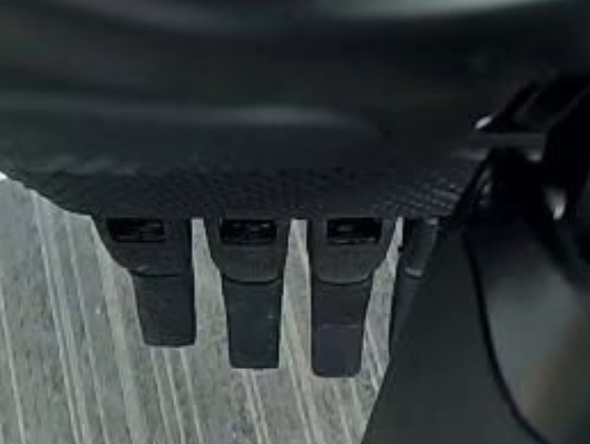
depth from camera for the spot at pixel (355,172)
3 inches

Straight-line distance, the spot at pixel (142,376) to the spot at pixel (14,371)?
5 inches

Please determine whether the spot at pixel (268,323) is closer to the camera than the spot at pixel (28,433).
Yes

Estimate depth: the spot at pixel (431,58).
2 inches

Can you tell me whether the spot at pixel (531,241) or the spot at pixel (14,371) is closer to the camera?
The spot at pixel (531,241)

The spot at pixel (355,172) from the spot at pixel (28,433), distance?
23 inches

Depth to the spot at pixel (142,376), please.
24 inches

